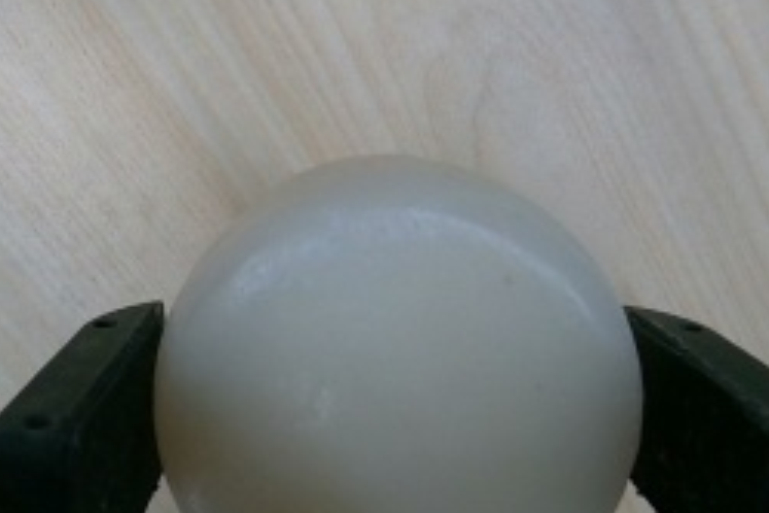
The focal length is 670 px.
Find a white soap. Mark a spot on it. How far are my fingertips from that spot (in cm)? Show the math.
Where the fingertips would meet: at (382, 344), depth ≈ 11.2 cm
White soap: at (396, 409), depth ≈ 7.5 cm
Forward = object depth − fingertip depth = 7.5 − 11.2 = -3.7 cm
Right of the fingertips ≈ -0.1 cm
Down from the fingertips ≈ 0.5 cm
Distance = √(forward² + right² + down²) = √((-3.7)² + (-0.1)² + 0.5²) = 3.7 cm
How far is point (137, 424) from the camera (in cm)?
8.3
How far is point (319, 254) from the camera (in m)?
0.072
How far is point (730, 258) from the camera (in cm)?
17.8
